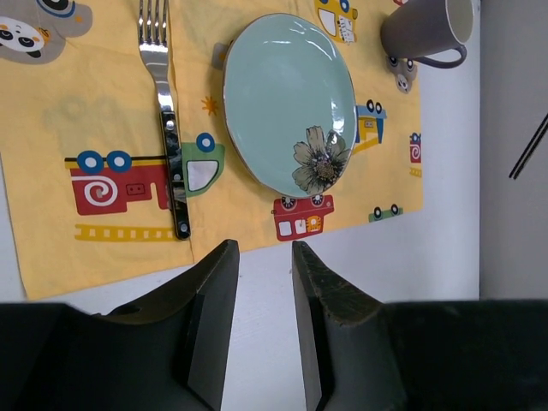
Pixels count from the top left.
Judging by depth only, is the point at (106, 311) nearer to the viewer than the point at (319, 125)? Reply YES or NO.

YES

Guess how far the fork at (163, 111) is from the lens. Measure in inches. No need to be exact. Tell me briefly.

11 inches or so.

Find which of the point at (490, 25) and the point at (33, 267) lies farther from the camera. Answer in a sentence.

The point at (490, 25) is further away.

What's the camera depth reading for the point at (211, 207) in inches? No need to be exact. Tell me briefly.

13 inches.

What is the distance between the fork at (163, 111) and the point at (211, 199), measured point to point in inches? No need to be exact. Tell me briefly.

Looks like 4 inches.

Q: distance between the point at (490, 25) and the point at (152, 243) in inches? No need to be exact. Tell me briefly.

Just about 34 inches.

Depth to the point at (211, 199), please. Measure in inches. No need to be exact. Tell me briefly.

Roughly 13 inches.

